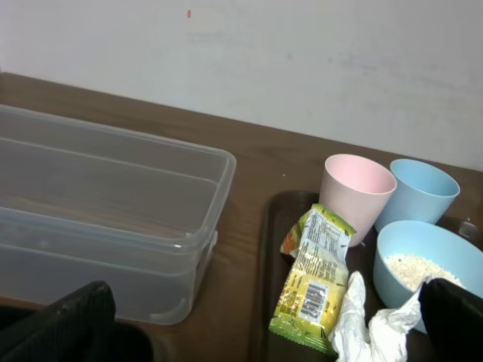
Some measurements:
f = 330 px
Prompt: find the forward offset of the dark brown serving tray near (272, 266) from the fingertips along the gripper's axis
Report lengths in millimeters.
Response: Roughly 180 millimetres

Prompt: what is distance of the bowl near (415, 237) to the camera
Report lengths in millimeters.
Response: Roughly 347 millimetres

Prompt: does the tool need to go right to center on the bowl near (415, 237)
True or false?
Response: True

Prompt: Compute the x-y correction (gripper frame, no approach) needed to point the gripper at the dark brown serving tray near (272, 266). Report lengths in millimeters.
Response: Right 3 millimetres, down 144 millimetres

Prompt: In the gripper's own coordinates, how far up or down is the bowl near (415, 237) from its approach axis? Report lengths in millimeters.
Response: Down 134 millimetres

